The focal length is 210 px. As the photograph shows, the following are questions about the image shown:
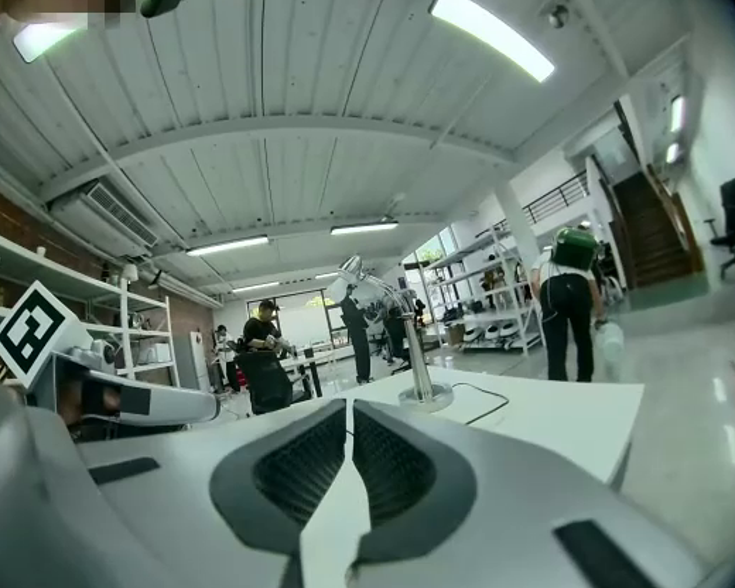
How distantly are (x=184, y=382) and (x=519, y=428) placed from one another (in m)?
4.385

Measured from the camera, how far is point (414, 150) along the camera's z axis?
2.283 meters

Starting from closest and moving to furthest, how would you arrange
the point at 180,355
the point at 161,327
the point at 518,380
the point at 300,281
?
the point at 518,380 < the point at 161,327 < the point at 180,355 < the point at 300,281

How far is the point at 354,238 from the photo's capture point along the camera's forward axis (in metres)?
4.115

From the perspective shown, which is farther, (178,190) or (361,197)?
(361,197)

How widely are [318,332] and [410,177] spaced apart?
3.292 m

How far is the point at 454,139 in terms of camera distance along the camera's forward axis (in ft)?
6.819

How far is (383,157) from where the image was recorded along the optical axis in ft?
7.601

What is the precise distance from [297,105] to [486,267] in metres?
3.134

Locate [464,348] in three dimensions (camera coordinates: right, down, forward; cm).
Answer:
(181.4, 100.4, 378.0)

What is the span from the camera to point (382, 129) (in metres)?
1.735

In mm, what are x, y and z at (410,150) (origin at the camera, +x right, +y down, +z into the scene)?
(535, -1705, 2275)

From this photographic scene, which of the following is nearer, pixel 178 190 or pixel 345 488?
pixel 345 488

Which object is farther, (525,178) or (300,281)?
(300,281)

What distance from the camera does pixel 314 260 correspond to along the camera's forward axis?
4497 mm

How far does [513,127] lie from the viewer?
2.014 meters

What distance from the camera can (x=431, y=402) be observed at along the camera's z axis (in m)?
0.477

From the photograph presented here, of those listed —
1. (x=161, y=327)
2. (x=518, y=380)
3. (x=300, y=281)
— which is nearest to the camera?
(x=518, y=380)

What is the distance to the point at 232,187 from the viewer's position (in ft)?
6.760

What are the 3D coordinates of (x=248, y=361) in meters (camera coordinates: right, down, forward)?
(-1.047, 0.595, 1.669)

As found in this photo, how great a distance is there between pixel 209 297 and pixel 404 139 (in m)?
4.618

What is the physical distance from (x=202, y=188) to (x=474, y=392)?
9.584 feet

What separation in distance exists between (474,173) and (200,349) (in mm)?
5619
